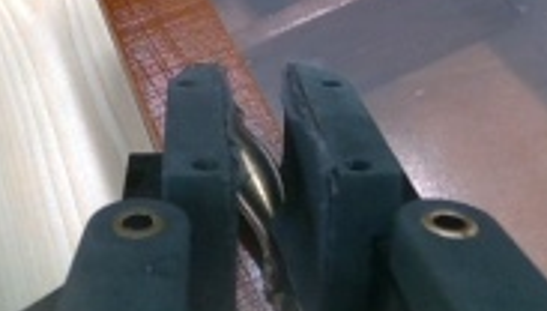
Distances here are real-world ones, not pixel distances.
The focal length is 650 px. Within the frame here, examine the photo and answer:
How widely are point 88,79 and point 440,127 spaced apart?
13.9 cm

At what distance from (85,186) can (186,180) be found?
155 millimetres

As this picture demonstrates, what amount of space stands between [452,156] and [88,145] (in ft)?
0.427

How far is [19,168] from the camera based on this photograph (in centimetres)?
23.0

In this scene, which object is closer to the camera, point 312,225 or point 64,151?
point 312,225

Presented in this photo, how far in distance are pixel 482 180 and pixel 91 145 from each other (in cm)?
13.7

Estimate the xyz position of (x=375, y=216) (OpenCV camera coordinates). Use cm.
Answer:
(1.2, 0.7, 8.1)

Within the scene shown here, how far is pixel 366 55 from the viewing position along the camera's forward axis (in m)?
0.176

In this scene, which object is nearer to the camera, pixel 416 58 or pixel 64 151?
pixel 416 58

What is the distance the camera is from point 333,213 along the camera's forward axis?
0.081 m

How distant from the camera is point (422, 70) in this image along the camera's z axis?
17.4cm

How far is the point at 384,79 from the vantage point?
0.567 feet

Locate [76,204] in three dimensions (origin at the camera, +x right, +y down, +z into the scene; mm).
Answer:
(-68, 17, 221)

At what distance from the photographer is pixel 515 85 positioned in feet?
0.567

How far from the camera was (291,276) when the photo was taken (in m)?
0.096

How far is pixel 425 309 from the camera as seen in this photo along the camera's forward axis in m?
0.068

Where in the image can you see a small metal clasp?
(255, 177)

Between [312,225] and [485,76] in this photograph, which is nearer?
[312,225]
